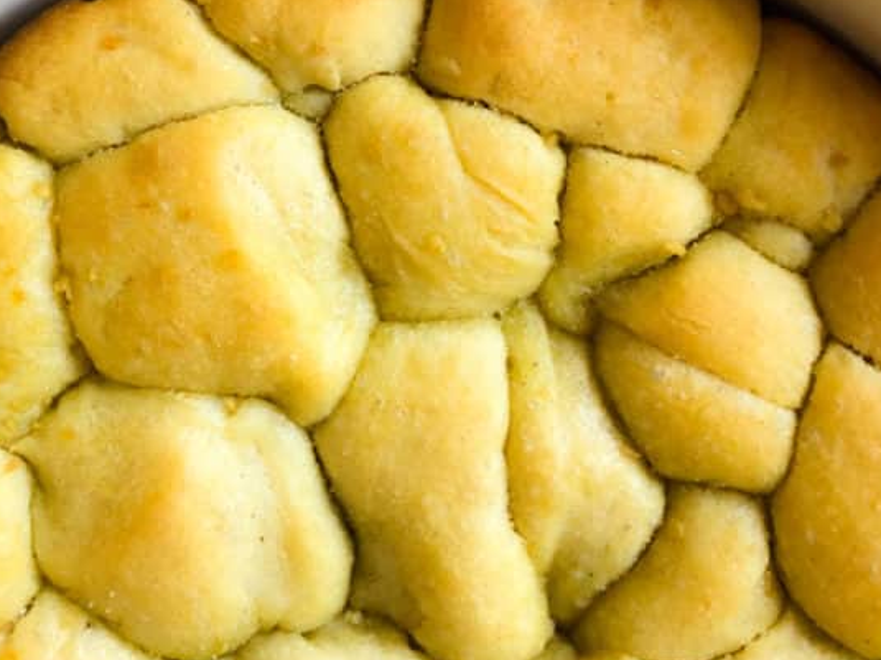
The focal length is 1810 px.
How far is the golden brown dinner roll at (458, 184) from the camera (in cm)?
30.9
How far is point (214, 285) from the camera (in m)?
0.306
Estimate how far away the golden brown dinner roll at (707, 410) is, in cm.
30.2
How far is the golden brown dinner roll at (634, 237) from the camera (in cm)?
30.9
